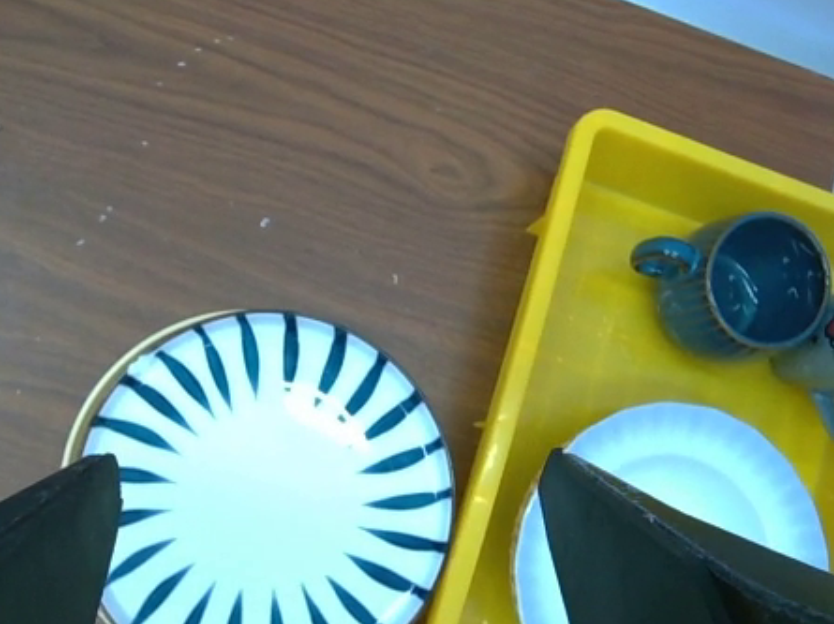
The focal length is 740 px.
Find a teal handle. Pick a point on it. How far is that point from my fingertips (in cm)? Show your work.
Where the fingertips would meet: at (328, 466), depth ≈ 14.9 cm
Teal handle: at (660, 257), depth ≈ 41.6 cm
Forward = object depth - fingertip depth = 41.6 - 14.9 = 26.7 cm
Right of the fingertips ≈ 18.6 cm
Down from the fingertips ≈ -8.6 cm
Total distance = sqrt(forward^2 + right^2 + down^2) = sqrt(26.7^2 + 18.6^2 + (-8.6)^2) = 33.7 cm
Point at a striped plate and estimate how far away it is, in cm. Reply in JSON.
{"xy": [289, 478], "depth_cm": 40.5}
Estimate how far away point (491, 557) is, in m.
0.434
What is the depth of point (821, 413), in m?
0.440
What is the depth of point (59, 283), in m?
0.427
